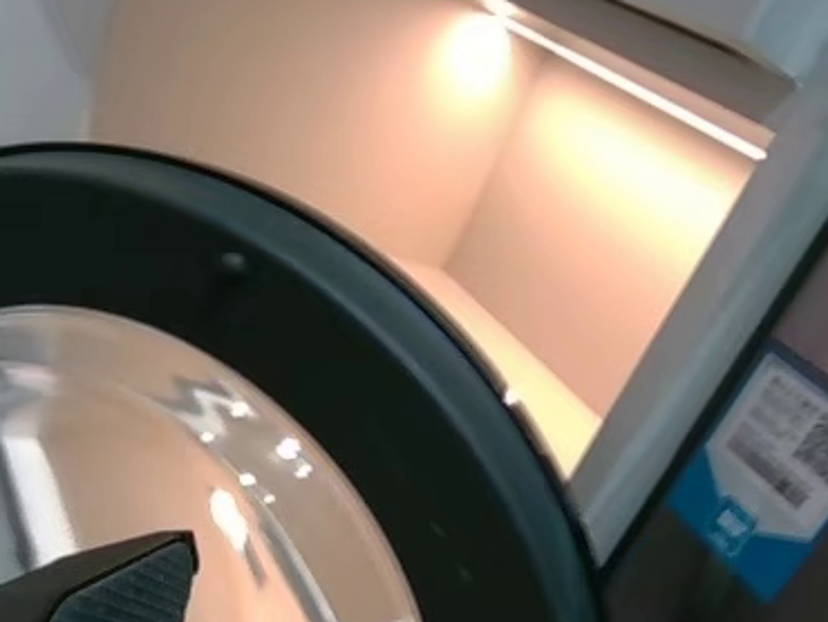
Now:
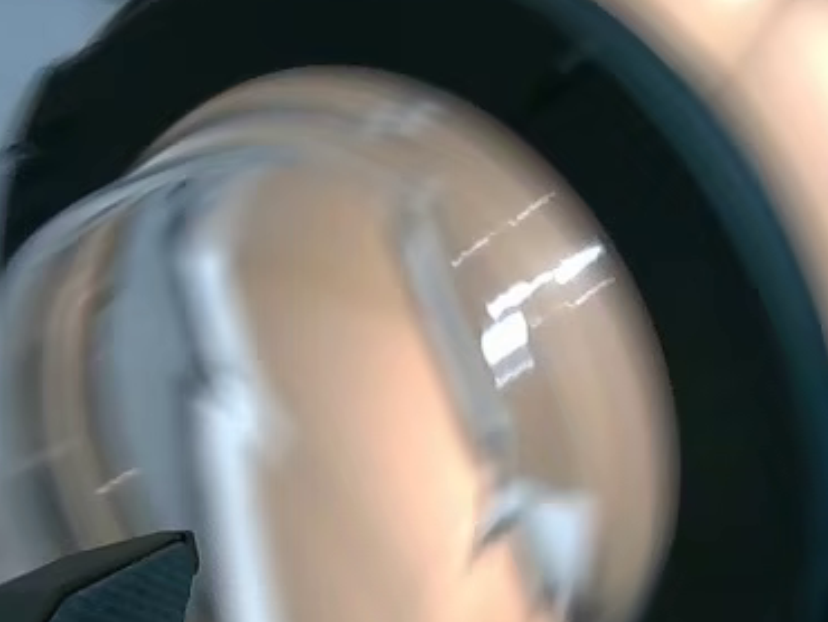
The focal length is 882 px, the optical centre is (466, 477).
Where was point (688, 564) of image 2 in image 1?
out of view
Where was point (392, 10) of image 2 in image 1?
[57, 243]
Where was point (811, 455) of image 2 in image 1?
[539, 567]
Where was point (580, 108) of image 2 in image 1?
[248, 303]
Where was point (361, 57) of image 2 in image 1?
[40, 289]
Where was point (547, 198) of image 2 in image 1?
[240, 387]
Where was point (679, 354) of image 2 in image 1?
[398, 503]
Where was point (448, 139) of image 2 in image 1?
[137, 352]
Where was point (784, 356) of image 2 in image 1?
[488, 486]
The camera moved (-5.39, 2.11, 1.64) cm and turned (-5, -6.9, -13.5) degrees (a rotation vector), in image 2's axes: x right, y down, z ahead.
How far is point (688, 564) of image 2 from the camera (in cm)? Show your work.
In image 1: out of view, so can't triangulate
Depth ≈ 30.6 cm
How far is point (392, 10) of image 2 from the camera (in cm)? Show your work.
In image 1: (57, 243)
Lens distortion: small
Corrected for the turn = (57, 243) rotated by (5, 6.9, 13.5) degrees = (241, 94)
Parallax in x = 241 - 392 = -151 px
Pixels from centre = 241 - 466 = -225 px
Depth = (focal length * move right - pixels from centre * move ahead) / parallax = (882 * (-5.39) - (-225) * 1.64) / (-151) = (-4753.98 - (-369)) / (-151) = -4384.98 / (-151) = 29.0 cm
